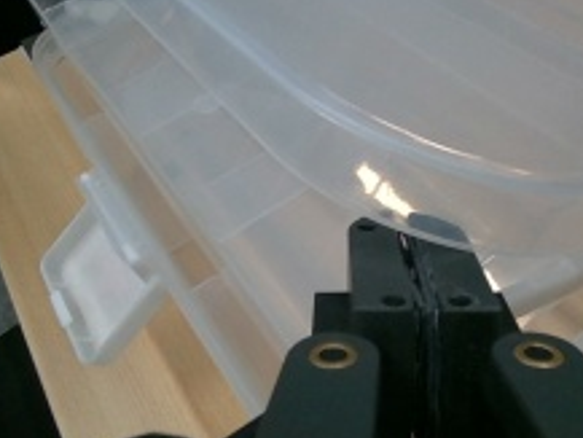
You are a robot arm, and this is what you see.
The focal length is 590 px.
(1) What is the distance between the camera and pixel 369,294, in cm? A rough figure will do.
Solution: Looks like 8 cm.
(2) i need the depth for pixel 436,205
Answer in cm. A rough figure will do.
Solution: The depth is 10 cm.
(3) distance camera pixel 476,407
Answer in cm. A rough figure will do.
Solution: It's about 8 cm away.
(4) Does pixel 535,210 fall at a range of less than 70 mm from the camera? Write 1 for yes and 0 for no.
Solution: 0
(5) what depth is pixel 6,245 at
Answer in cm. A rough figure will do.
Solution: About 39 cm from the camera.
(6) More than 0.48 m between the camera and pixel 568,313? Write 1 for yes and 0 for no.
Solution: 0
